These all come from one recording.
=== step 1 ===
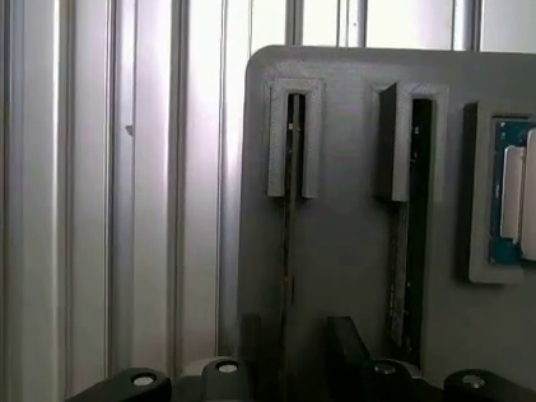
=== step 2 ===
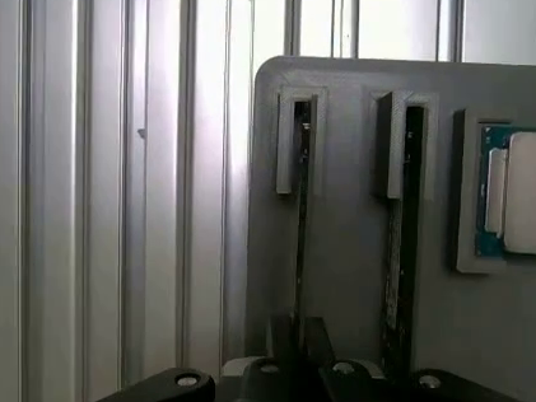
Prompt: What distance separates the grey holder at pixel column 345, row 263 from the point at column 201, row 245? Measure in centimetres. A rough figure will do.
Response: Approx. 6cm.

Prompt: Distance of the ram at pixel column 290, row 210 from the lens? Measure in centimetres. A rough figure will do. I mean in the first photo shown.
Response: Approx. 15cm.

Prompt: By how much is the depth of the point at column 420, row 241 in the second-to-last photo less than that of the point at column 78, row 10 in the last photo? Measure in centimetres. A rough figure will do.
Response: 4cm.

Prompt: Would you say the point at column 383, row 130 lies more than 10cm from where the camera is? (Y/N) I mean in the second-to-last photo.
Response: Y.

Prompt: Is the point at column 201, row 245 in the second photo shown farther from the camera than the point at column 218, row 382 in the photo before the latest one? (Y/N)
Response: Y.

